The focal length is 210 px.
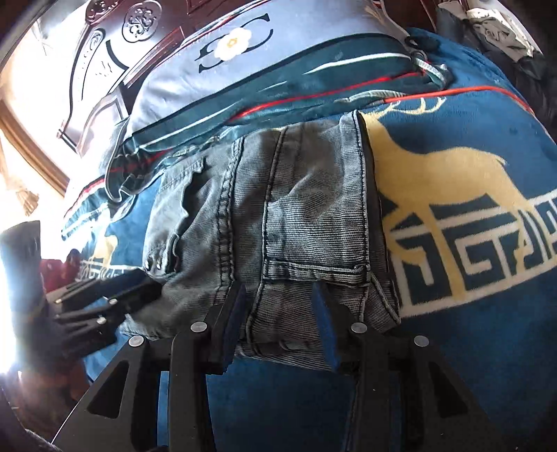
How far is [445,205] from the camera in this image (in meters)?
0.123

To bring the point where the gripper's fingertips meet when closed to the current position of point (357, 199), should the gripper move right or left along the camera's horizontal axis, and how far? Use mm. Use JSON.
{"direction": "right", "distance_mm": 45}

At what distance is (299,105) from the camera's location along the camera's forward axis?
0.260 m

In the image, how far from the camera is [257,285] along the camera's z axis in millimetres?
121

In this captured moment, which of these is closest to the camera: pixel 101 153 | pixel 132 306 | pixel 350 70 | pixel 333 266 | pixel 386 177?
pixel 333 266

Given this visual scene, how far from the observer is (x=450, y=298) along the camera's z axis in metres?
0.096

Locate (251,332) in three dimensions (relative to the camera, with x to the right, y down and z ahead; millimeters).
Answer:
(-14, 56, 110)

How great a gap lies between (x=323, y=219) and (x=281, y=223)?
0.025 meters

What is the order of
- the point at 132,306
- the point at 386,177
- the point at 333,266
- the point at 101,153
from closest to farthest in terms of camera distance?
the point at 333,266 → the point at 132,306 → the point at 386,177 → the point at 101,153

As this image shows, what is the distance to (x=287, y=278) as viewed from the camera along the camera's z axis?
117mm

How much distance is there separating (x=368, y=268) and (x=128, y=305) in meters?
0.169

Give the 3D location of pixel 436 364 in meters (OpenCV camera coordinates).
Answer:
(0.057, 0.047, 0.048)

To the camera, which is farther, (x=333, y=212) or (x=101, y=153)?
(x=101, y=153)

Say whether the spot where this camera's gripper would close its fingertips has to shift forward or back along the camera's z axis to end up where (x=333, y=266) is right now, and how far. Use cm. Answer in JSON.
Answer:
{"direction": "back", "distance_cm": 2.3}

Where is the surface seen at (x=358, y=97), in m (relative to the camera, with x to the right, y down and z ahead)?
(0.103, -0.169, 0.217)

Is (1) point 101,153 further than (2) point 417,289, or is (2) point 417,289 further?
(1) point 101,153

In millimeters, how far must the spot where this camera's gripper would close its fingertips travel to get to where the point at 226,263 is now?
37

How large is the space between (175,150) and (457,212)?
0.445 metres

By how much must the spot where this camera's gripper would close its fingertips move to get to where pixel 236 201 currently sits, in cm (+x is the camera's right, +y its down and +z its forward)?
(-2.8, -5.7, 1.2)

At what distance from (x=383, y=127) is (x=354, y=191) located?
12.4 cm

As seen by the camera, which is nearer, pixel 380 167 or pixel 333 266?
pixel 333 266

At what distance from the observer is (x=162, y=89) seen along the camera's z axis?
0.351 metres

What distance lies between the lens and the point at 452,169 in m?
0.129

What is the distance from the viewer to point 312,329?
4.06 inches

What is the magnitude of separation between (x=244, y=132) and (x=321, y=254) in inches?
9.52

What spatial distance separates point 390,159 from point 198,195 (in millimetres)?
168

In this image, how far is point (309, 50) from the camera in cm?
22.5
